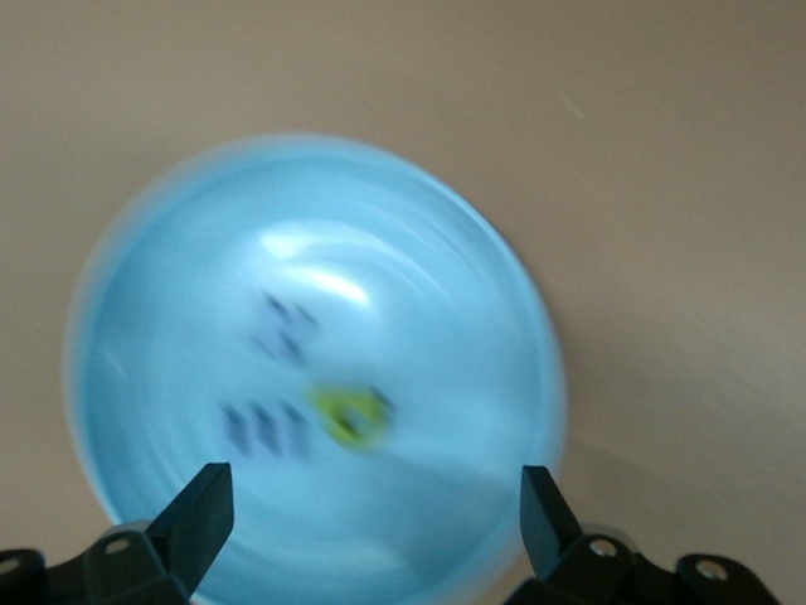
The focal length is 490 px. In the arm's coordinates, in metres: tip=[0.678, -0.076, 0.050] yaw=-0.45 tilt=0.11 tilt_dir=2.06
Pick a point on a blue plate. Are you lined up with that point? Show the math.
Blue plate: at (416, 252)
Where the gripper would land: (393, 449)
Gap right in the image ≈ 0.012 m
Gap up in the image ≈ 0.083 m
Image right, in the arm's axes = (cos(yaw), sin(yaw)) = (cos(-0.45), sin(-0.45)) = (0.900, -0.435)
Image up, in the arm's axes = (-sin(yaw), cos(yaw)) = (0.435, 0.900)
Move = gap right × image right + gap up × image up = 0.012 × (0.900, -0.435) + 0.083 × (0.435, 0.900) = (0.047, 0.069) m
Goal = tip + move = (0.678, -0.076) + (0.047, 0.069) = (0.725, -0.007) m
Distance to move = √(0.047² + 0.069²) = 0.083 m
Lined up (within 0.02 m)? 0.083 ≥ 0.02, so no
